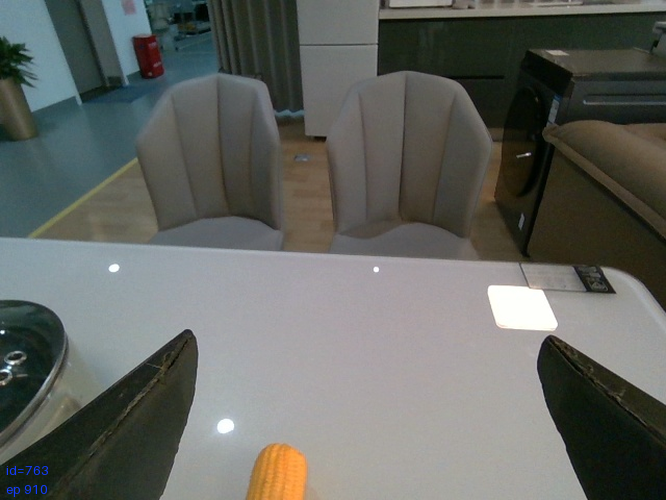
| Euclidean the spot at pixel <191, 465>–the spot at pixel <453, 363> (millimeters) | 338 |
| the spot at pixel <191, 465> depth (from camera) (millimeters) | 426 |
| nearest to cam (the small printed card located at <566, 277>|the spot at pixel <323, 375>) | spot at pixel <323, 375> |
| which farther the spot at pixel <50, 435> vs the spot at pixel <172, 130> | spot at pixel <172, 130> |
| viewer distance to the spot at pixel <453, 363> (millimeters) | 550 |
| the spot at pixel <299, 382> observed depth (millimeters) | 525 |
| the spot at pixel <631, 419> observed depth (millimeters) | 73 |
